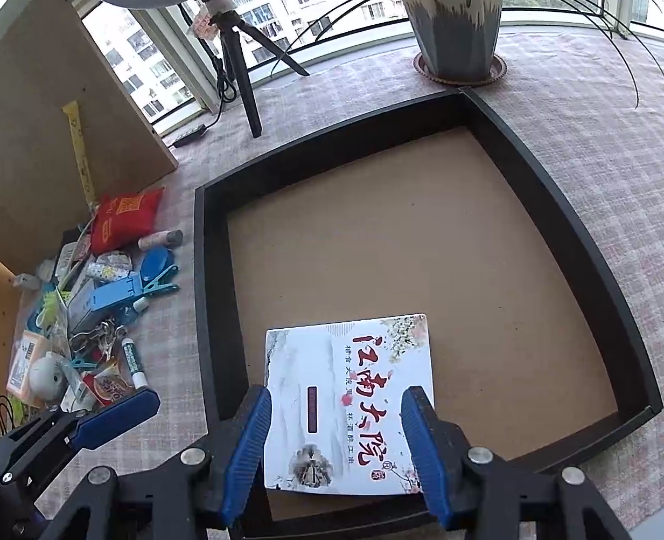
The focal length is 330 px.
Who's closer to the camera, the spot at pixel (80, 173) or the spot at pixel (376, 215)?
The spot at pixel (376, 215)
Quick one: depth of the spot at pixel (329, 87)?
17.3 inches
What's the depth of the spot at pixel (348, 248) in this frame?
11.8 inches
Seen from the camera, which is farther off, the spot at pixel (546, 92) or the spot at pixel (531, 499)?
The spot at pixel (546, 92)
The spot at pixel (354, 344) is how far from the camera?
8.7 inches
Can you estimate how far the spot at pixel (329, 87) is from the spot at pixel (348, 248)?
11.4 inches
